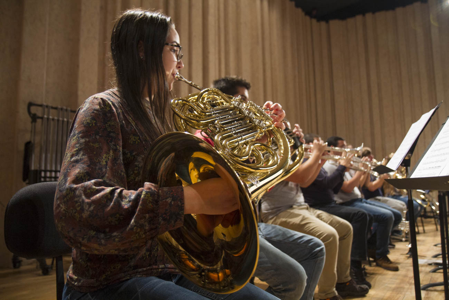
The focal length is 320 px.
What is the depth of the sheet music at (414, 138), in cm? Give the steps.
Edge pixels: (438, 104), (396, 170)
Actual span ≈ 39.9 cm
Apparent span = √((438 − 396)² + (170 − 104)²) = 78 px
Depth = focal length × actual span / apparent span = 320 × 39.9 / 78 = 163.7 cm
